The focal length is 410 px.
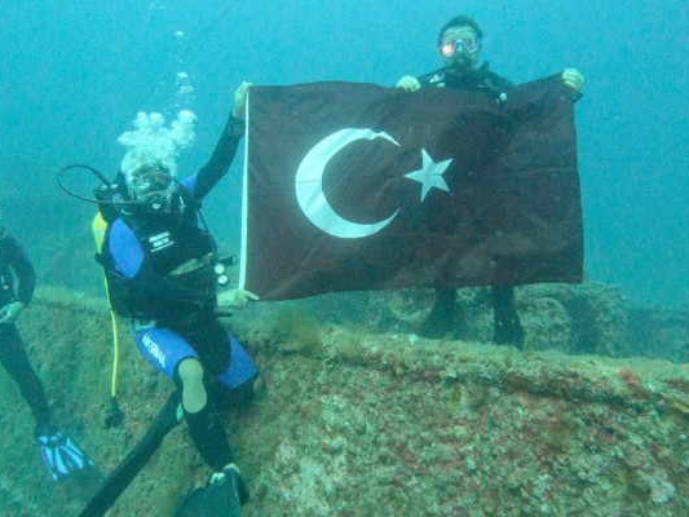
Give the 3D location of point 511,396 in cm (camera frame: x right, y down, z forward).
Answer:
(97, 80, 240)

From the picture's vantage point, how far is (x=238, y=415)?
3.48 metres

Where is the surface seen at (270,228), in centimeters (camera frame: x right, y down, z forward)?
(-67, -28, 368)

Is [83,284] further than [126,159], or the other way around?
[83,284]

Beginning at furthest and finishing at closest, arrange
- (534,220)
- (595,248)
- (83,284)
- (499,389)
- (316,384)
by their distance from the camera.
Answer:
(595,248), (83,284), (534,220), (316,384), (499,389)

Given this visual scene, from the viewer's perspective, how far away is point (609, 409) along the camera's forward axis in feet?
7.04

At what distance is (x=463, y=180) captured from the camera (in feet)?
12.3

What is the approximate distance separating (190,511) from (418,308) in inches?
151

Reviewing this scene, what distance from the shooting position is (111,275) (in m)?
3.46

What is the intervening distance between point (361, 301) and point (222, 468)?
13.5ft

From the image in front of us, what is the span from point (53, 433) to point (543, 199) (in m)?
5.98

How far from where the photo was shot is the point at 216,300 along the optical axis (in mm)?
3334

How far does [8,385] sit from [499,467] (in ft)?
23.2

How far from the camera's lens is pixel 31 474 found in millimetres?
5329

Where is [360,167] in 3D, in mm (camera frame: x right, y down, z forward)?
(144, -854, 3826)

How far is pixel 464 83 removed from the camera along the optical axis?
4072mm

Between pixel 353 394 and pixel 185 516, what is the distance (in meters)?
1.34

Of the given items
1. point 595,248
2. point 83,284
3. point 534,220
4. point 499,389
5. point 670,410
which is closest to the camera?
point 670,410

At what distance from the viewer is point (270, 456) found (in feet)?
9.94

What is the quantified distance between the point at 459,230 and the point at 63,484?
18.3 feet

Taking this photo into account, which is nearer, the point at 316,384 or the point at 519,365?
the point at 519,365

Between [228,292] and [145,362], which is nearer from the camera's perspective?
[228,292]

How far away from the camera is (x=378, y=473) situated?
262 cm
